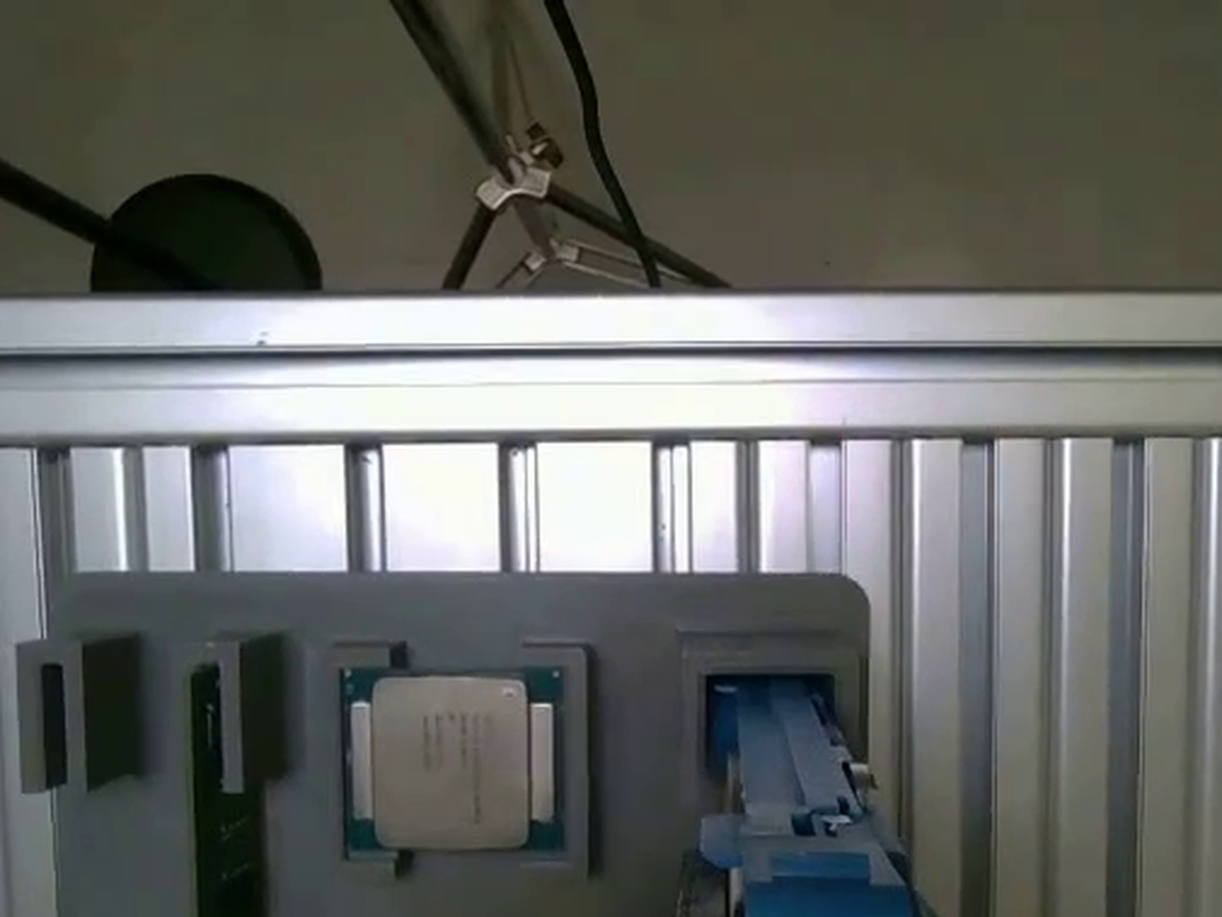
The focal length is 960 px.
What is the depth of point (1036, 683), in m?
0.254
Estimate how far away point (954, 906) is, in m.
0.253
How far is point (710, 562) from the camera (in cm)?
25.1
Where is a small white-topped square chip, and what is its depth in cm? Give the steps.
Location: (453, 736)
Opposite edges: (449, 677), (453, 851)
Apparent size = sqrt((453 - 449)^2 + (851 - 677)^2) = 174 px
Actual size: about 4.2 cm
Distance = focal length * actual size / apparent size = 960 * 4.2 / 174 = 23.2 cm
